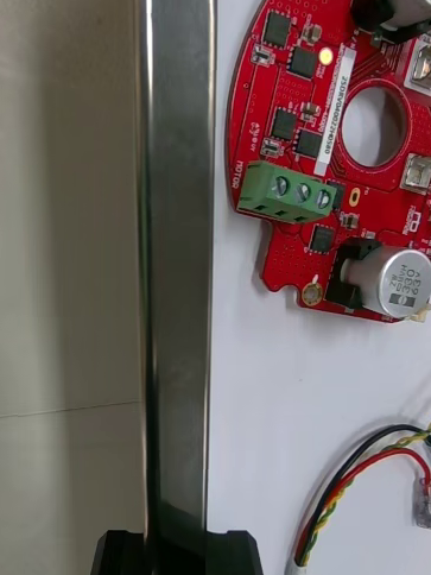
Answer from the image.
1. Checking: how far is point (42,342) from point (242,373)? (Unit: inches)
3in
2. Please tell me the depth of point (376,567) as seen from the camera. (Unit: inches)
9in
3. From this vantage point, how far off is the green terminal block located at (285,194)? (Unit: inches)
5in
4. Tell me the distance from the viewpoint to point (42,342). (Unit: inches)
5in
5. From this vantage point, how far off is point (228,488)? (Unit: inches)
7in
